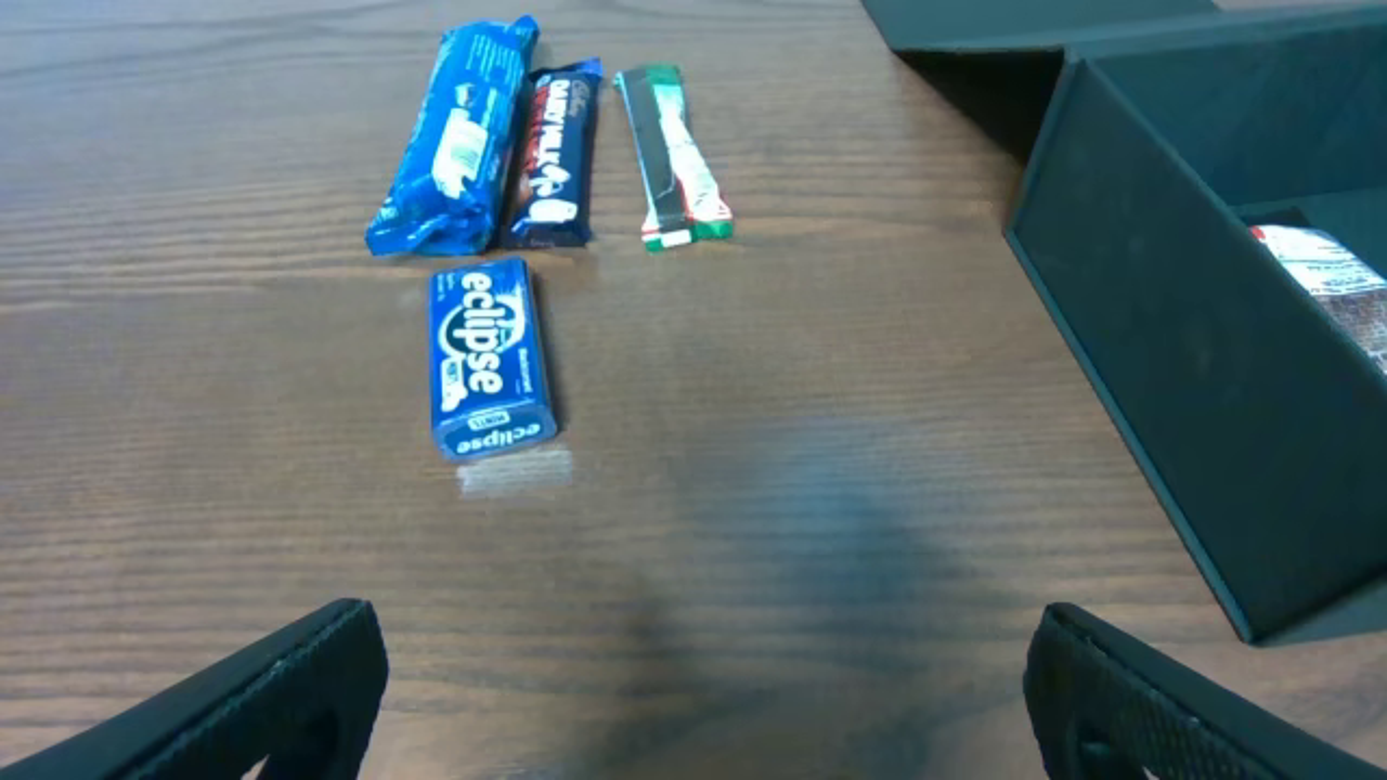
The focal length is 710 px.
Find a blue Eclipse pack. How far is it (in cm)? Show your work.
Position in the image: (493, 410)
Edge pixels: (433, 367), (540, 350)
Apparent size = √((540 - 433)² + (367 - 350)²) = 108 px
True size ≈ 3.7 cm
Distance from the camera = focal length · true size / apparent size = 710 · 3.7 / 108 = 24.3 cm
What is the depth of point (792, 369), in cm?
26.5
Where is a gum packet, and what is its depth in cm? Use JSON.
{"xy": [685, 209], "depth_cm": 30.5}
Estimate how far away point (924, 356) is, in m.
0.27
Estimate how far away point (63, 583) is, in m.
0.23
